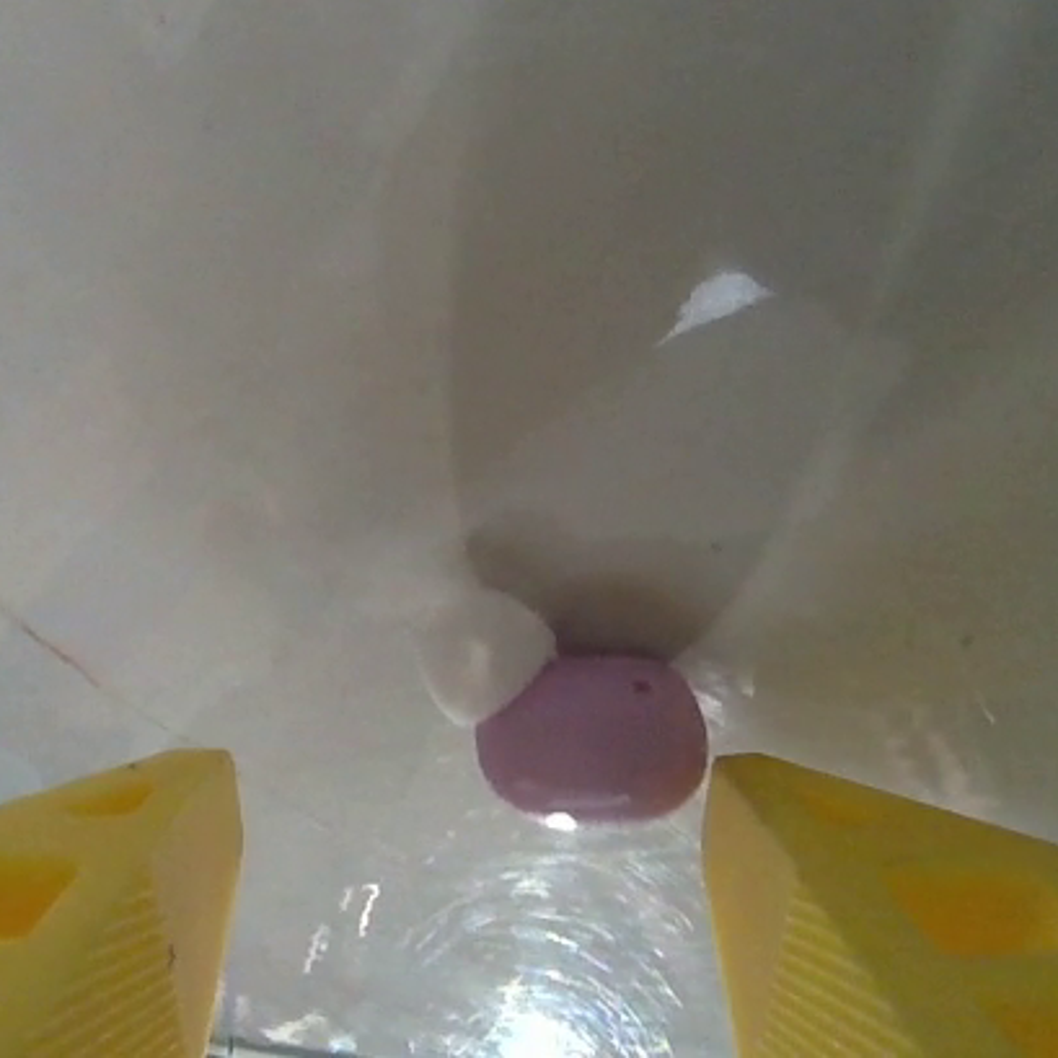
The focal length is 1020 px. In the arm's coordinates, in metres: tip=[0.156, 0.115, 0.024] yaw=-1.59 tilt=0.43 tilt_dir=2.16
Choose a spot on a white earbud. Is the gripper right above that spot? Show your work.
White earbud: at (485, 653)
Where the gripper would land: (476, 791)
Gap right in the image ≈ -0.002 m
Gap up in the image ≈ 0.011 m
Image right, in the arm's axes = (cos(yaw), sin(yaw)) = (cos(-1.59), sin(-1.59)) = (-0.019, -1.000)
Image up, in the arm's axes = (-sin(yaw), cos(yaw)) = (1.000, -0.019)
Move = gap right * image right + gap up * image up = -0.002 * (-0.019, -1.000) + 0.011 * (1.000, -0.019) = (0.011, 0.002) m
Goal = tip + move = (0.156, 0.115) + (0.011, 0.002) = (0.167, 0.117) m
Length of the move = sqrt(0.011^2 + 0.002^2) = 0.011 m
Lined up (within 0.02 m)? 0.011 < 0.02, so yes
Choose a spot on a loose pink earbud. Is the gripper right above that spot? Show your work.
Loose pink earbud: at (593, 735)
Where the gripper would land: (476, 791)
Gap right in the image ≈ 0.010 m
Gap up in the image ≈ 0.010 m
Image right, in the arm's axes = (cos(yaw), sin(yaw)) = (cos(-1.59), sin(-1.59)) = (-0.019, -1.000)
Image up, in the arm's axes = (-sin(yaw), cos(yaw)) = (1.000, -0.019)
Move = gap right * image right + gap up * image up = 0.010 * (-0.019, -1.000) + 0.010 * (1.000, -0.019) = (0.010, -0.010) m
Goal = tip + move = (0.156, 0.115) + (0.010, -0.010) = (0.166, 0.105) m
Length of the move = sqrt(0.010^2 + (-0.010)^2) = 0.014 m
Lined up (within 0.02 m)? 0.014 < 0.02, so yes
